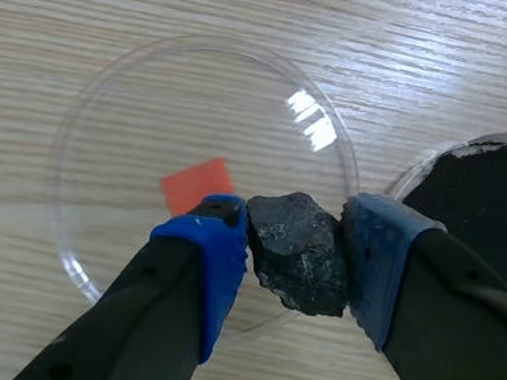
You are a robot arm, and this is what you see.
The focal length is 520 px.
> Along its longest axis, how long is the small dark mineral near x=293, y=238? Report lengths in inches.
Best guess, 1.3 in.
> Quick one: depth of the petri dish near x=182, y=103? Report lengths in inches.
The petri dish near x=182, y=103 sits about 6.6 in away.
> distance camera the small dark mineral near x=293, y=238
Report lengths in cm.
Depth: 13.9 cm.
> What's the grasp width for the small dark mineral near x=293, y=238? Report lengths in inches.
About 0.9 in, judging by the image.
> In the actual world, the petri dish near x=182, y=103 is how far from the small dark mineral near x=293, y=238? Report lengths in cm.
Roughly 6.1 cm in a straight line.
